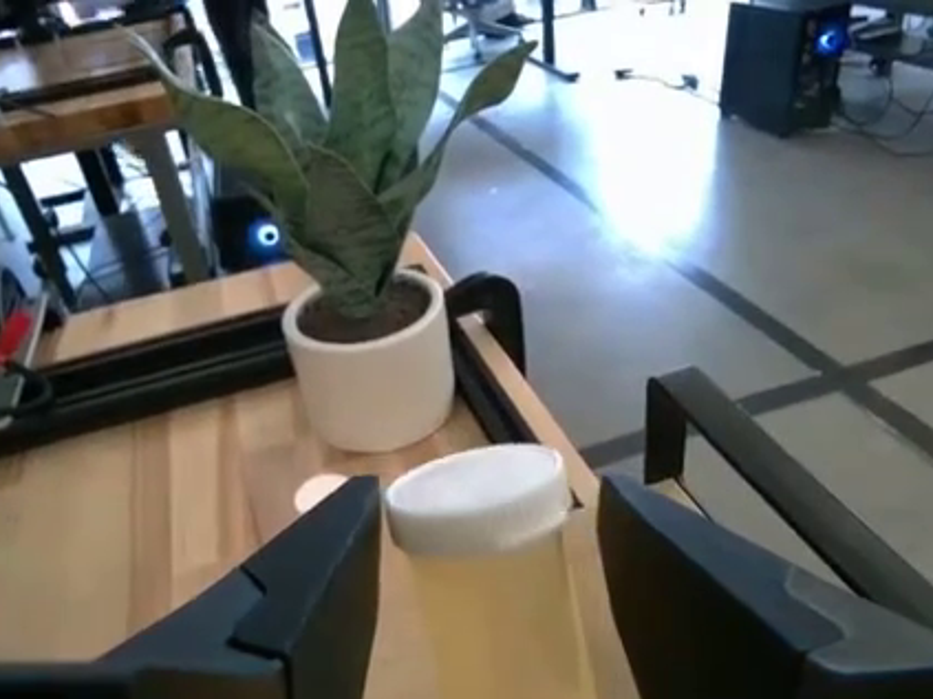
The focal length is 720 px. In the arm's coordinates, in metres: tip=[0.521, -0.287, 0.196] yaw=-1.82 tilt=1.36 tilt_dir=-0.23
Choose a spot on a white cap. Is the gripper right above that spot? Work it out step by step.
White cap: at (477, 501)
Where the gripper would land: (500, 514)
Offset right in the image ~ -0.003 m
Offset up in the image ~ -0.003 m
Image right, in the arm's axes = (cos(yaw), sin(yaw)) = (cos(-1.82), sin(-1.82)) = (-0.247, -0.969)
Image up, in the arm's axes = (-sin(yaw), cos(yaw)) = (0.969, -0.247)
Move = offset right * image right + offset up * image up = -0.003 * (-0.247, -0.969) + (-0.003) * (0.969, -0.247) = (-0.002, 0.004) m
New position = tip + move = (0.521, -0.287) + (-0.002, 0.004) = (0.519, -0.283) m
Distance to move = sqrt((-0.002)**2 + 0.004**2) = 0.004 m
Lined up (within 0.02 m)? 0.004 < 0.02, so yes
